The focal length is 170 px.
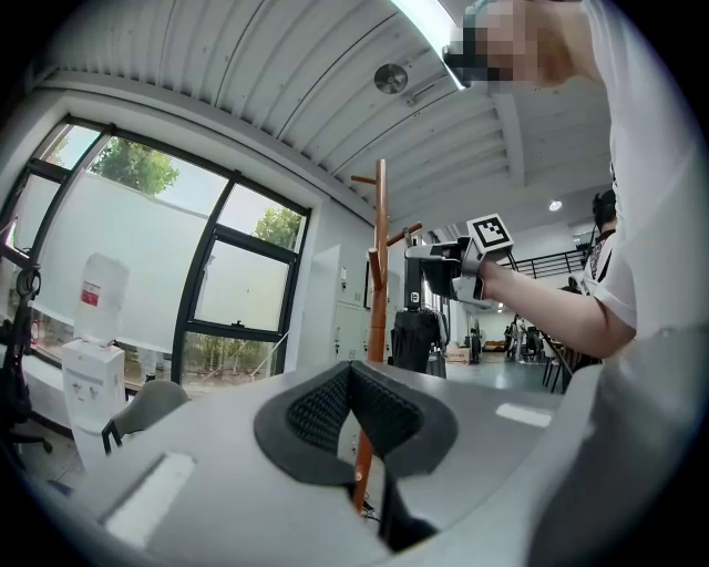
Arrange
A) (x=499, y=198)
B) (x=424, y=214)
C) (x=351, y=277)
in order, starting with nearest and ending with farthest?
(x=351, y=277) < (x=499, y=198) < (x=424, y=214)

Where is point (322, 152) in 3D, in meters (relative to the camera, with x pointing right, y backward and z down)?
(-0.320, -1.540, -1.403)

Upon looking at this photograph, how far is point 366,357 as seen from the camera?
133.9cm

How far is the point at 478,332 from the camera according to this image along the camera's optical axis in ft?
17.12

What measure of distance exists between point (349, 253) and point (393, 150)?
1.23 meters

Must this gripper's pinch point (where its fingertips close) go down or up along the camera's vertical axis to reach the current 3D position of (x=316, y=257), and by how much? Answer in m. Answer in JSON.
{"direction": "up", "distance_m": 0.272}

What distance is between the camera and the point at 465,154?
133.2cm

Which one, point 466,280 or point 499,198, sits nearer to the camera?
point 466,280

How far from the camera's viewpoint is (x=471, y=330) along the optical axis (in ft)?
17.43

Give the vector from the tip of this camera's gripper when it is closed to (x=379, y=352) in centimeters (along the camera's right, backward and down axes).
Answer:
(4.5, -19.9, 8.7)

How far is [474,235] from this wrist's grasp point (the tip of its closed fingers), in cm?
26.7

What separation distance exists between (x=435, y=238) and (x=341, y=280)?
664.2 cm

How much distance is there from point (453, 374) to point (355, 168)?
4.33 metres

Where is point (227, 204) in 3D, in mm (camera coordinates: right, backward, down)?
(-1232, -1341, -759)

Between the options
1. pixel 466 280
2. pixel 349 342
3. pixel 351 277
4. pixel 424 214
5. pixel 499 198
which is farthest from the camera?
pixel 424 214

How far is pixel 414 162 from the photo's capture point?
5.143 feet

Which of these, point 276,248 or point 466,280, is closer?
point 466,280

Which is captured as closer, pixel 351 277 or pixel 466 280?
pixel 466 280

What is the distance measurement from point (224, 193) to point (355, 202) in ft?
5.03

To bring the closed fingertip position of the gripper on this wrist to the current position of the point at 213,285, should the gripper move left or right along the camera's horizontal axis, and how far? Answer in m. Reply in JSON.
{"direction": "left", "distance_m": 1.201}

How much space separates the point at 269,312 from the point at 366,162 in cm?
191.3

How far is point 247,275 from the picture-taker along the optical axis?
1421 mm

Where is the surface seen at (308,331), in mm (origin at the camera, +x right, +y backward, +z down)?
(-358, -1308, 415)

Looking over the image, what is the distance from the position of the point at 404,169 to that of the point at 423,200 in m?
0.62

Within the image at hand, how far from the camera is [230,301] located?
1.29 m

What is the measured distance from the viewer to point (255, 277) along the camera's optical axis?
1.47 metres

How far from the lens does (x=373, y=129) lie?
1.25 meters
